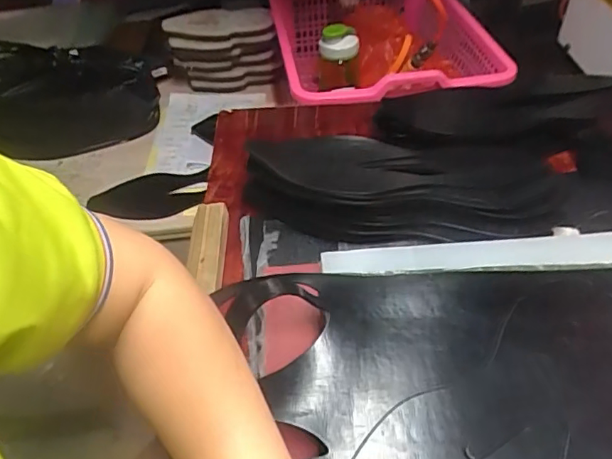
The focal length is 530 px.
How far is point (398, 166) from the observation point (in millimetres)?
562

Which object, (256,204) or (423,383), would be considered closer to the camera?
(423,383)

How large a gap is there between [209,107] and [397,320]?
0.818 metres

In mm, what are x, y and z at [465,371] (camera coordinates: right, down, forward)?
(119, 107, 395)

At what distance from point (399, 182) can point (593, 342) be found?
0.749ft

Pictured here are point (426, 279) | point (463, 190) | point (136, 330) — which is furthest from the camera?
point (463, 190)

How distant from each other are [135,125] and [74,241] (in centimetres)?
86.1

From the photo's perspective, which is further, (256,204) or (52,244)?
(256,204)

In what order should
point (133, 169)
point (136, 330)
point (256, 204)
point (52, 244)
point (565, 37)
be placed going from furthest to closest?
point (133, 169) → point (565, 37) → point (256, 204) → point (136, 330) → point (52, 244)

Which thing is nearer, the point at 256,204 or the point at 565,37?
the point at 256,204

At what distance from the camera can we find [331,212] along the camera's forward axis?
0.529 m

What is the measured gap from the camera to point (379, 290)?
0.448 m

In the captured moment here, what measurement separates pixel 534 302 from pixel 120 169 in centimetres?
80.6

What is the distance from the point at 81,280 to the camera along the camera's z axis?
0.258m

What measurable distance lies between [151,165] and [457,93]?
0.589 metres

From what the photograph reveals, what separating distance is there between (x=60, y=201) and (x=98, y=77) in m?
0.846

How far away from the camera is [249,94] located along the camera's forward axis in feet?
3.699

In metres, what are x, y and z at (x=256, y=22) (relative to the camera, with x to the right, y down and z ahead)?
(-0.099, -0.417, 1.061)

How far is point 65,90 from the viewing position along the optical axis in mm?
1083

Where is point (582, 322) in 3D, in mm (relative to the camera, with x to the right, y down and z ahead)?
(221, 75, 420)

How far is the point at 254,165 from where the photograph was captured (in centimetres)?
58.0

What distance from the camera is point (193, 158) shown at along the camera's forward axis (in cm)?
98.5

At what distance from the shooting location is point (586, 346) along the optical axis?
1.335ft
